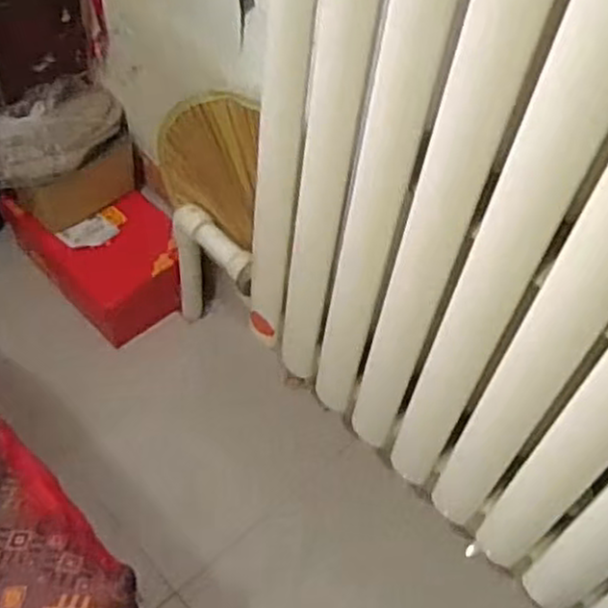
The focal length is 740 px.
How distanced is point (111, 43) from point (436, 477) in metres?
0.713

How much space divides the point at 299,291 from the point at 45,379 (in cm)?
49.0

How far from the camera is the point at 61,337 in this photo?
108.5 cm

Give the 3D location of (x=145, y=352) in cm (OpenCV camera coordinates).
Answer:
(-24.1, 7.4, 111.1)

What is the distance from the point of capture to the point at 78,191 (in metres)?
1.086

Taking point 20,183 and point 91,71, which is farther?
point 91,71

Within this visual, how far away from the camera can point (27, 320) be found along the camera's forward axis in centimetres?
108.9

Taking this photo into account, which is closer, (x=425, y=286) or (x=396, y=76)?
(x=396, y=76)

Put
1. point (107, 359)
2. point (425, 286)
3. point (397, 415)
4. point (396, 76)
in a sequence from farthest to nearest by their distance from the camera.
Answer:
1. point (107, 359)
2. point (397, 415)
3. point (425, 286)
4. point (396, 76)

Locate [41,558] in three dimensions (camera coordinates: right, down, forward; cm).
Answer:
(-19.6, 19.1, 54.1)

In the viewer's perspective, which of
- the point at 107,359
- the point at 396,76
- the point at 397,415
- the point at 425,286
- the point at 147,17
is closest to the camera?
the point at 396,76

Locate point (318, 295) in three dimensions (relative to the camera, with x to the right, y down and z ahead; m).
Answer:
(0.015, -0.008, 0.764)

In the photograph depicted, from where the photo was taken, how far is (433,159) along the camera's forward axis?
0.543 m

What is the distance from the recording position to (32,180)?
991 mm

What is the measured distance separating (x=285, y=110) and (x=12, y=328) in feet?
2.131

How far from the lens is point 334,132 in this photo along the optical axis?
61.3 cm

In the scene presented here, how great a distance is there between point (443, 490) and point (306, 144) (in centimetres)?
38.5

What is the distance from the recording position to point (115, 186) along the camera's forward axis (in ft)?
3.693

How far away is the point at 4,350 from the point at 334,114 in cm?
69.8

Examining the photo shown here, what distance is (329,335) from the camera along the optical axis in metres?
0.785

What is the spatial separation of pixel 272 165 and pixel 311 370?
0.270 meters

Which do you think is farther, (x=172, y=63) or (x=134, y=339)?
(x=134, y=339)

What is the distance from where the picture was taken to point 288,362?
2.901ft
